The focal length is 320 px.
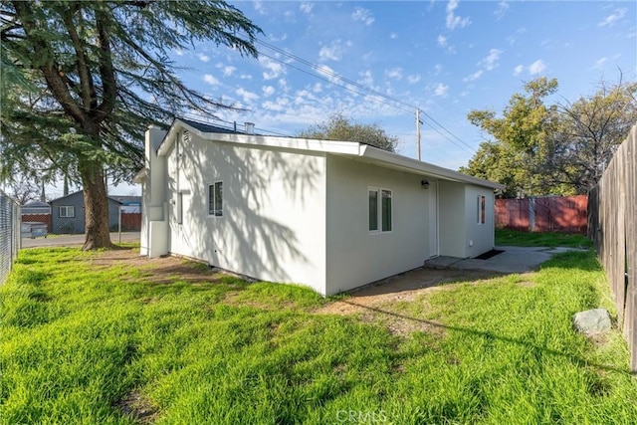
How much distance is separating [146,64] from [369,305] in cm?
1279

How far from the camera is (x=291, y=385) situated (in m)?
2.71

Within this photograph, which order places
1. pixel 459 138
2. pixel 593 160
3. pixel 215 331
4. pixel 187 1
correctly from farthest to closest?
pixel 459 138, pixel 593 160, pixel 187 1, pixel 215 331

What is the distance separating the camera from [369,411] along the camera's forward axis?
2.29m

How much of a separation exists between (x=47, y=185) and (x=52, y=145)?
250 cm

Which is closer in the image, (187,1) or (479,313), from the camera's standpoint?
(479,313)

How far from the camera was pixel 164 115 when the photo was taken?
13.3 metres

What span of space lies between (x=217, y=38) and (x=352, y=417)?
12358mm

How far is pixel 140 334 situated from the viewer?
3.79 meters

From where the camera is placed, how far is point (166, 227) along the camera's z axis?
34.0 feet

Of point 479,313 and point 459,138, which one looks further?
point 459,138

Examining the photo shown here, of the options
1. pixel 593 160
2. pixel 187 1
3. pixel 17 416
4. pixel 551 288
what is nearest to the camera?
pixel 17 416

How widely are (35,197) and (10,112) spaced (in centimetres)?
4390

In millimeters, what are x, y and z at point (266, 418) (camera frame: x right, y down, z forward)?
(-372, 1465, 2240)

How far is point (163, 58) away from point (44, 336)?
11.3 m

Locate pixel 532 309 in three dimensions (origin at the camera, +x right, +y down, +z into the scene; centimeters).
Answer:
(291, 131, 427)

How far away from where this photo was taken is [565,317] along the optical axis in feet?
12.3

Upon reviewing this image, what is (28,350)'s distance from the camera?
3.33 meters

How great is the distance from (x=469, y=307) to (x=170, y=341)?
4.09 m

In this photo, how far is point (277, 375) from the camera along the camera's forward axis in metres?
2.83

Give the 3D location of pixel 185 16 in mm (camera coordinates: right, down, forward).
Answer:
(-4178, -6166, 9906)

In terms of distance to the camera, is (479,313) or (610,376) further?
(479,313)

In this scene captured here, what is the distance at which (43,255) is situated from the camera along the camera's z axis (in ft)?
34.9
